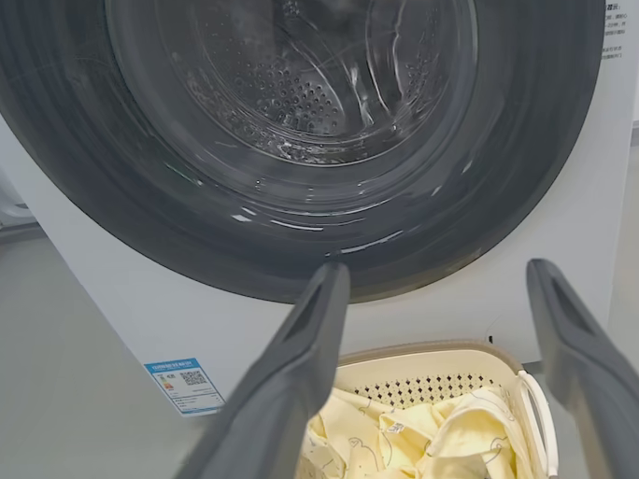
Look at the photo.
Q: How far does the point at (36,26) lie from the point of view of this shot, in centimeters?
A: 39.6cm, roughly.
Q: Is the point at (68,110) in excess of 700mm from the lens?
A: no
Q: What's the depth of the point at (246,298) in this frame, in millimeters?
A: Maybe 556mm.
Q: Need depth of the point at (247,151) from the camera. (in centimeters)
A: Close to 49.8cm.
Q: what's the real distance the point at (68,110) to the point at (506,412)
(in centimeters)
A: 48.3cm or so.
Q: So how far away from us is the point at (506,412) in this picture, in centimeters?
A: It's about 42.9cm away.
